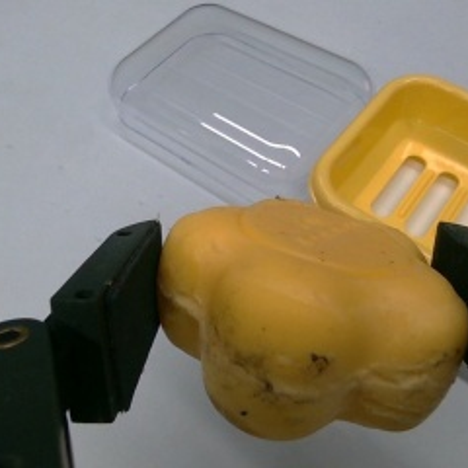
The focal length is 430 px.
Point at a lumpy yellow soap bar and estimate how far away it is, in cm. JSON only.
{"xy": [314, 312], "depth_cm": 6.8}
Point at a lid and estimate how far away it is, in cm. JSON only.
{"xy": [236, 98], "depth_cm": 24.8}
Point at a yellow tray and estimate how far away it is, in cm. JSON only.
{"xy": [437, 158], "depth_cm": 20.8}
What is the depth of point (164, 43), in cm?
27.4
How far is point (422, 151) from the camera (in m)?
0.21
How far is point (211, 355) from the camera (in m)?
0.07
